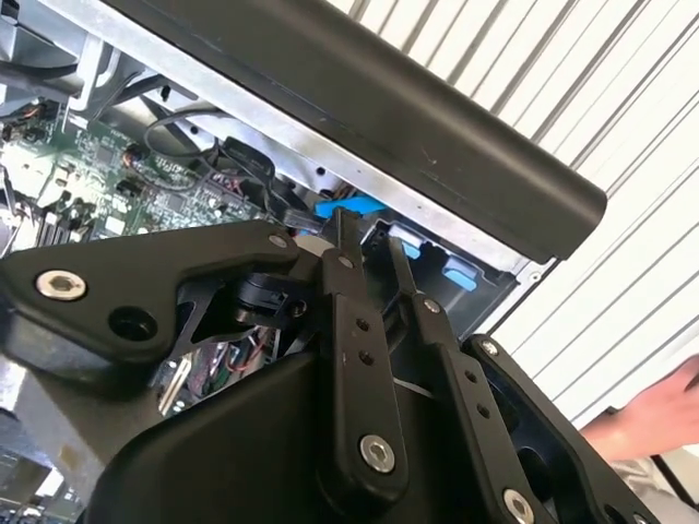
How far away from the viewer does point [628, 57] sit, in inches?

11.3

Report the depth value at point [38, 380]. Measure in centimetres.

6.4

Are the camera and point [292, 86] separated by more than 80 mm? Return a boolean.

True

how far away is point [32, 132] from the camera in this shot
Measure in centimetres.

30.9

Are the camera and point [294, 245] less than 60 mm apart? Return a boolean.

False

